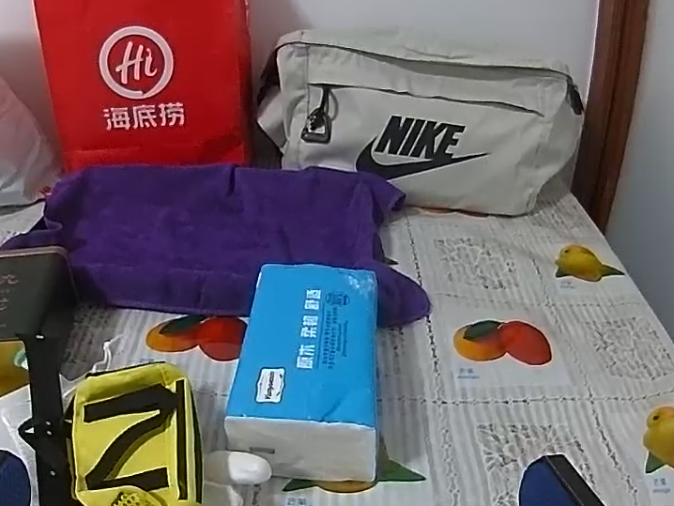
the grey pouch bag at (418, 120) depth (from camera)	58 cm
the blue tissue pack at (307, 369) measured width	9 cm
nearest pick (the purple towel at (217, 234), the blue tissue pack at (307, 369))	The blue tissue pack
